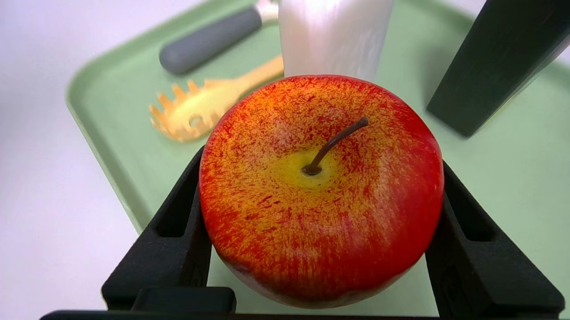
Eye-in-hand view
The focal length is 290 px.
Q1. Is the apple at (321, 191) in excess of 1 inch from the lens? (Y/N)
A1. Y

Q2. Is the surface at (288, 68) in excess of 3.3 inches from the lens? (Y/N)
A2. Y

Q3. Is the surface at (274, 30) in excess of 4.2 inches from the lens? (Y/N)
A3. Y

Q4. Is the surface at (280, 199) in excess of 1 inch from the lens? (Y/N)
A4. Y

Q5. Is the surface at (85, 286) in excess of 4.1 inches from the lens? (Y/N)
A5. Y

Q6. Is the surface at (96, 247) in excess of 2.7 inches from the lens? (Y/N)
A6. Y

